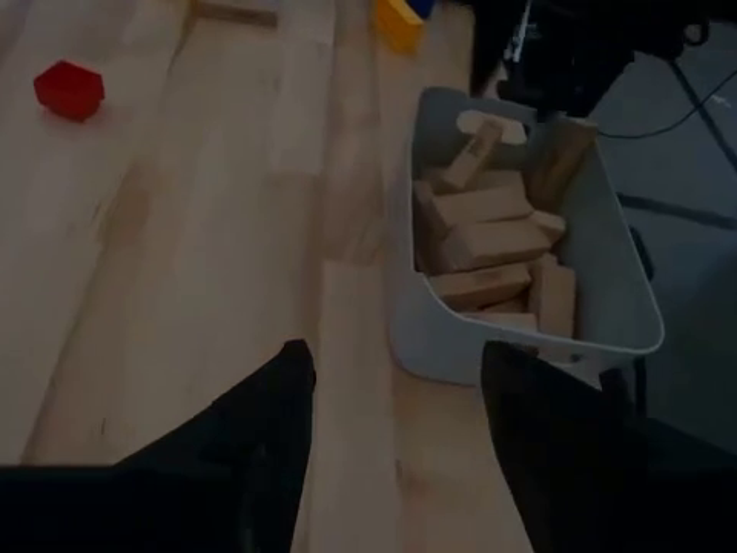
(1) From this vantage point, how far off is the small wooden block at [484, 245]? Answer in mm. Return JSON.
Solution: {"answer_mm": 306}
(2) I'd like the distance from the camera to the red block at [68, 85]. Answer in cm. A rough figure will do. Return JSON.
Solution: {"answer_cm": 34}
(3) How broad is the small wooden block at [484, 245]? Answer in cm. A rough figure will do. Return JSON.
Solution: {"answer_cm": 3}
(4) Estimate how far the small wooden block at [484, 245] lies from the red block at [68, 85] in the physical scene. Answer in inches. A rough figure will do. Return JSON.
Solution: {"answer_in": 12}
